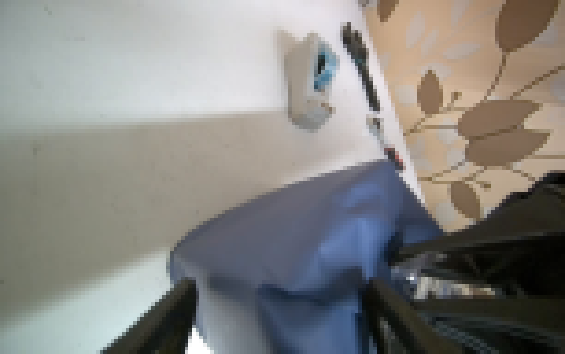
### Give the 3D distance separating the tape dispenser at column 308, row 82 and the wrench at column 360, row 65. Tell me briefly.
About 26.7 cm, straight-line.

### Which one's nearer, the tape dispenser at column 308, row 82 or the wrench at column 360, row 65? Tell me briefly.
The tape dispenser, I think.

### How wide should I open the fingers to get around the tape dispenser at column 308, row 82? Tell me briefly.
Close to 6.6 cm.

